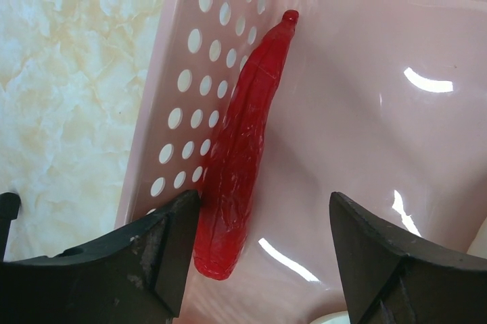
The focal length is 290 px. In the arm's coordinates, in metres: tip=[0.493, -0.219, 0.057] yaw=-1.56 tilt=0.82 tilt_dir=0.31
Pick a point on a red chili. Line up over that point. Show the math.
Red chili: pixel (234, 160)
Spot straight below the gripper: (277, 189)
Gap right in the picture ≈ -0.011 m
Gap up in the picture ≈ 0.021 m
Picture right, in the arm's axes = (cos(yaw), sin(yaw)) = (cos(-1.56), sin(-1.56)) = (0.011, -1.000)
Picture up, in the arm's axes = (-sin(yaw), cos(yaw)) = (1.000, 0.011)
Move = gap right * picture right + gap up * picture up = -0.011 * (0.011, -1.000) + 0.021 * (1.000, 0.011) = (0.021, 0.011) m
New position = tip + move = (0.493, -0.219) + (0.021, 0.011) = (0.514, -0.208) m
Length of the move = sqrt(0.021^2 + 0.011^2) = 0.024 m
Lined up already (within 0.02 m)? 0.024 >= 0.02, so no
